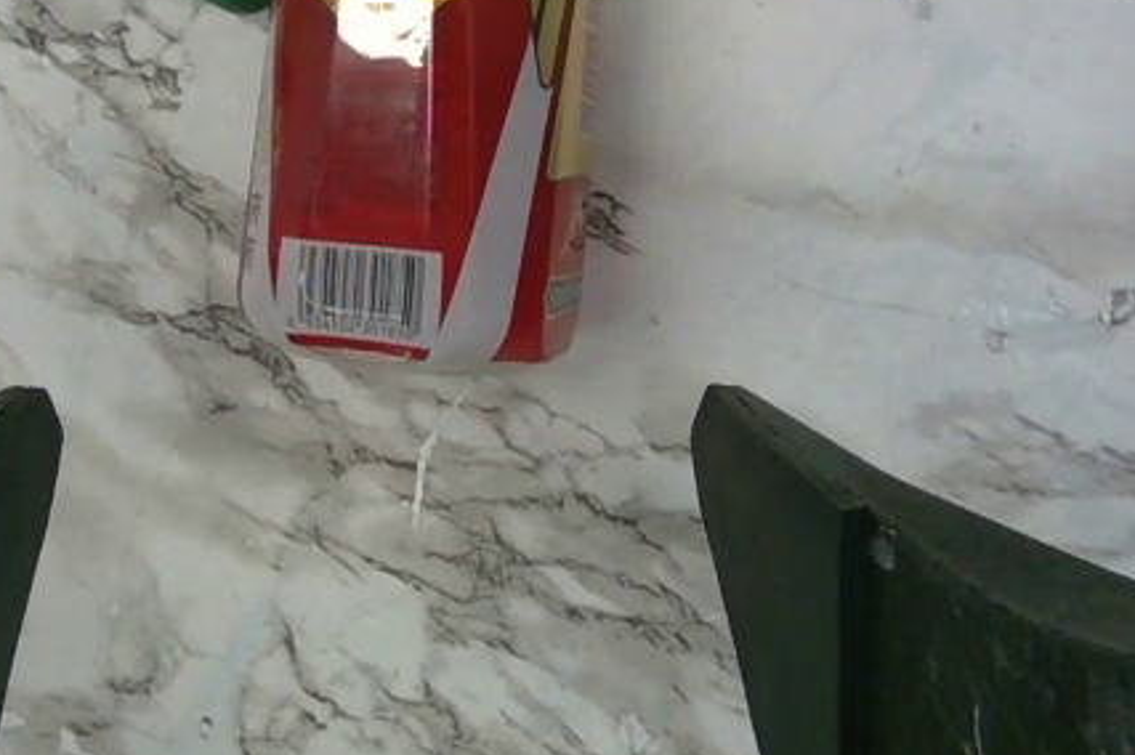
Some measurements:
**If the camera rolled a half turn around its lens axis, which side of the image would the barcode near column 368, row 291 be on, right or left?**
right

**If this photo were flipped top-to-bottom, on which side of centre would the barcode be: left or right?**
left

